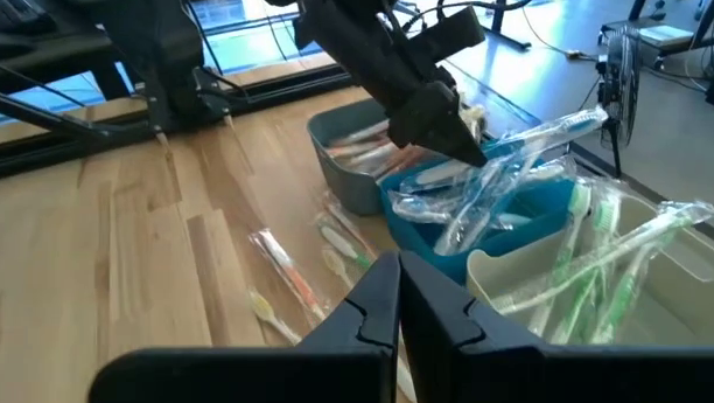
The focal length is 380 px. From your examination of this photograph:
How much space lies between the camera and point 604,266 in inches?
11.82

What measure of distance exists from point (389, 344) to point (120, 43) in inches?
37.41

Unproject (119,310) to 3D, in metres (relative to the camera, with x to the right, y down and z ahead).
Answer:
(-0.237, 0.109, 0.381)

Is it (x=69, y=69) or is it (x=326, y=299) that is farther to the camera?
(x=69, y=69)

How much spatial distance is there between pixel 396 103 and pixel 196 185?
12.66 inches

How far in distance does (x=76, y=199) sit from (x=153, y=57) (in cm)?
22.1

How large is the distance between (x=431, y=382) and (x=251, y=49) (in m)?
3.370

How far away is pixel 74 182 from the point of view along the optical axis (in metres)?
0.539

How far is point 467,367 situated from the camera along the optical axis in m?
0.054

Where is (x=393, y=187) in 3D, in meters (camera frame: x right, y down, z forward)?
(0.041, -0.015, 0.413)

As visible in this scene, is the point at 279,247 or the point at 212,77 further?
the point at 212,77

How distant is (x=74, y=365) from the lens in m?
0.341

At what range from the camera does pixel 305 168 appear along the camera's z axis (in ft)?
1.757

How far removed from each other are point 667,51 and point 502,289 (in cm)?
307.6

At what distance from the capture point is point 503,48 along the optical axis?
113.75 inches

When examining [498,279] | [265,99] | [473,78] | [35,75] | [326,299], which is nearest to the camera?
[498,279]

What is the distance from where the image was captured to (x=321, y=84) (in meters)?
0.694

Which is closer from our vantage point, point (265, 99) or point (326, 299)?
point (326, 299)

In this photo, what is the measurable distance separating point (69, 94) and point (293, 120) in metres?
0.500

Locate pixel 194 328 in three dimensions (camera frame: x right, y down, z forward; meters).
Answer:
(-0.154, 0.121, 0.360)

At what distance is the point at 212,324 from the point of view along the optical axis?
1.192 ft

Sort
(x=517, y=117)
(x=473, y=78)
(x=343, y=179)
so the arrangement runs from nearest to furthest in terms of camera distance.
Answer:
1. (x=343, y=179)
2. (x=517, y=117)
3. (x=473, y=78)

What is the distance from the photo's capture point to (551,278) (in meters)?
0.313
